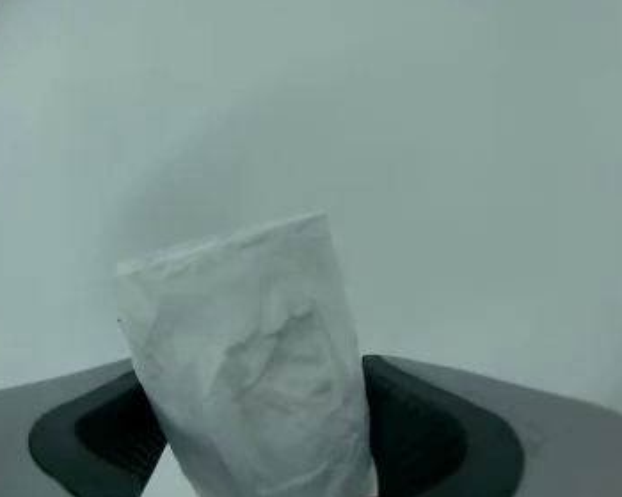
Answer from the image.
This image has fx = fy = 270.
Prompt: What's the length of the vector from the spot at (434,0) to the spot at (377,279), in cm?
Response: 42.2 centimeters

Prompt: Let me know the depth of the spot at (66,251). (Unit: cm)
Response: 34.6 centimeters

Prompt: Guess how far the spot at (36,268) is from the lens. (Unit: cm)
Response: 35.2 centimeters

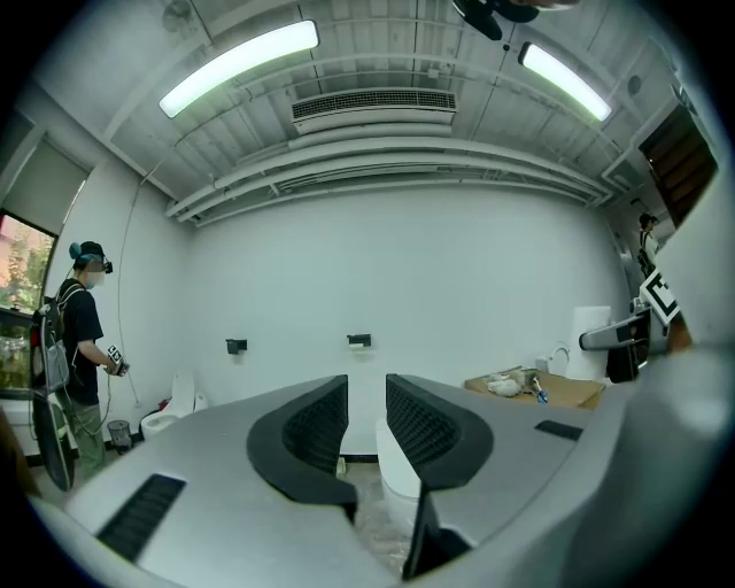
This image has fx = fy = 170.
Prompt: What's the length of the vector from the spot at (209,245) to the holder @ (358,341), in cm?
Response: 227.4 centimeters

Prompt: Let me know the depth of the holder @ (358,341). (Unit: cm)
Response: 133.7 centimeters

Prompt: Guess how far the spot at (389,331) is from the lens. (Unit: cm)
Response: 139.0 centimeters

